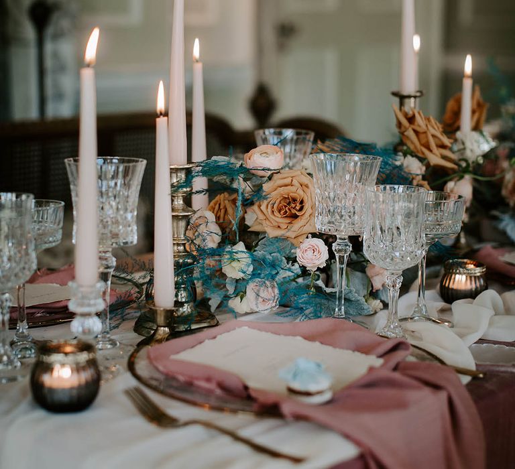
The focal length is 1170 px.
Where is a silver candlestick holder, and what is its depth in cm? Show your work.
Position in the image: (180, 264)
Opposite edges: (177, 330), (182, 165)
Size in pixels = √((182 − 177)² + (330 − 165)²) = 165 px
True size ≈ 18.2 cm
Depth = focal length × true size ÷ size in pixels = 1170 × 18.2 ÷ 165 = 129.1 cm
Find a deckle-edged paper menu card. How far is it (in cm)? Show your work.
Position in the image: (274, 357)
Opposite edges: (172, 355), (379, 365)
Size in pixels = √((379 − 172)² + (365 − 355)²) = 207 px
True size ≈ 20.2 cm
Depth = focal length × true size ÷ size in pixels = 1170 × 20.2 ÷ 207 = 114.2 cm
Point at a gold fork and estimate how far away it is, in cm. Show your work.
Position in the image: (177, 423)
Opposite edges: (125, 391), (302, 461)
Size in pixels = √((302 − 125)² + (461 − 391)²) = 190 px
True size ≈ 17.0 cm
Depth = focal length × true size ÷ size in pixels = 1170 × 17.0 ÷ 190 = 104.7 cm
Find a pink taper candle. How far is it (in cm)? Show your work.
Position in the image: (87, 174)
Opposite edges: (85, 285), (95, 27)
Size in pixels = √((95 − 85)² + (285 − 27)²) = 258 px
True size ≈ 24.0 cm
Depth = focal length × true size ÷ size in pixels = 1170 × 24.0 ÷ 258 = 108.8 cm
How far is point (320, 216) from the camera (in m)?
1.316
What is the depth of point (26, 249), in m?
1.124
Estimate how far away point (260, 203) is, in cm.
134.0
